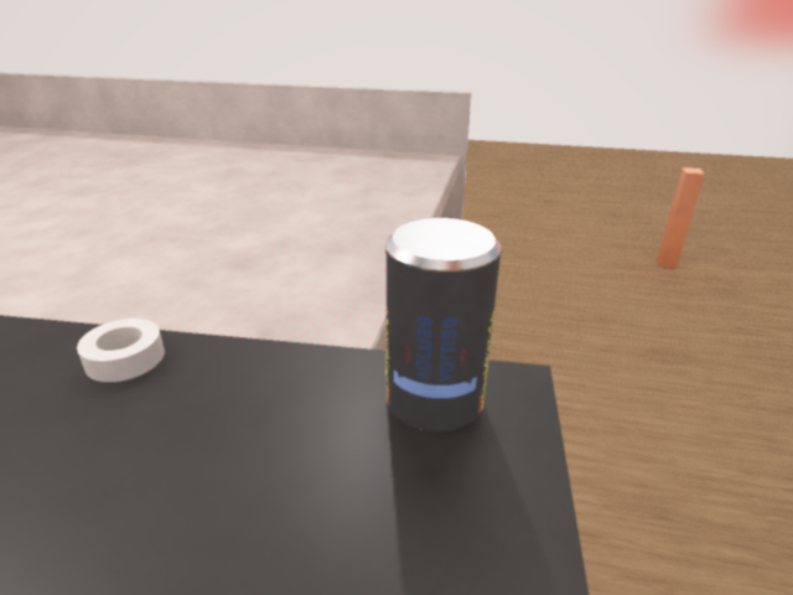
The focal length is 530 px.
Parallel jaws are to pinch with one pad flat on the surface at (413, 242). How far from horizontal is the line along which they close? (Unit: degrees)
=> ~90°
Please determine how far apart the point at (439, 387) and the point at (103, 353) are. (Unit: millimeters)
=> ~243 mm
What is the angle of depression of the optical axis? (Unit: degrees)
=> ~30°
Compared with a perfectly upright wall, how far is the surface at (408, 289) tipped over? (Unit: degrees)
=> ~0°
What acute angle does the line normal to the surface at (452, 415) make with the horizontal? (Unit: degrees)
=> ~0°
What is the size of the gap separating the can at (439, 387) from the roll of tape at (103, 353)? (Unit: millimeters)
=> ~177 mm
